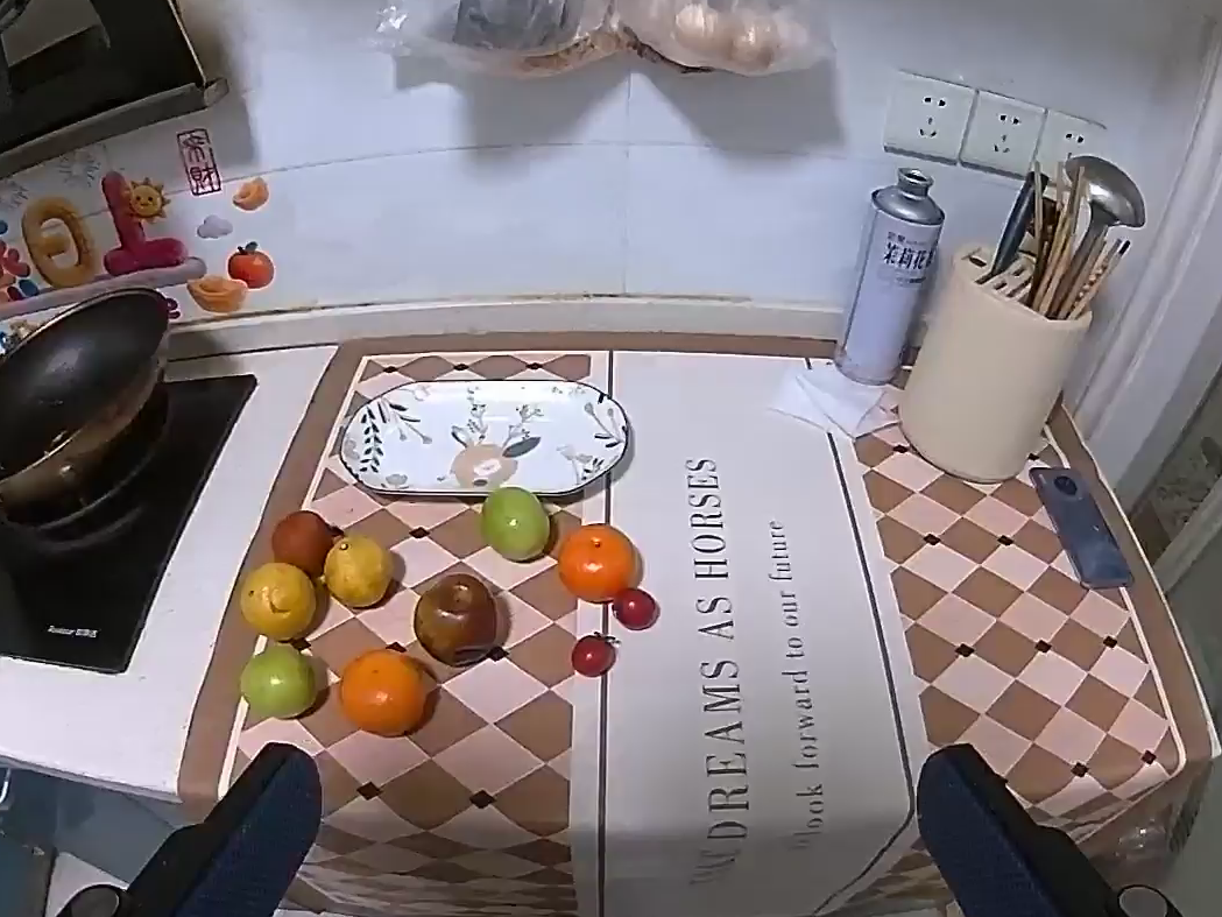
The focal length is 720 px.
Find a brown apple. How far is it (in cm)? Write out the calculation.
Location: (458, 616)
Opposite edges: (428, 589), (489, 650)
Size in pixels = √((489 − 428)² + (650 − 589)²) = 86 px
Physical size ≈ 6.4 cm
Distance from the camera = focal length × physical size ÷ size in pixels = 720 × 6.4 ÷ 86 = 53.6 cm
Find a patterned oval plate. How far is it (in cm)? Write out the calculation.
Location: (458, 438)
Opposite edges: (340, 440), (628, 436)
Size in pixels = √((628 − 340)² + (440 − 436)²) = 288 px
Physical size ≈ 28.6 cm
Distance from the camera = focal length × physical size ÷ size in pixels = 720 × 28.6 ÷ 288 = 71.5 cm
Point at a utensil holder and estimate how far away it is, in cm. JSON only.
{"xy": [988, 374], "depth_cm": 59.6}
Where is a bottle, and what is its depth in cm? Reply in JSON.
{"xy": [904, 221], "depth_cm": 62.3}
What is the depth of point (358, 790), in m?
0.480
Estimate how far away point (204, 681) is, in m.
0.529
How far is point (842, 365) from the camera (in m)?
0.781
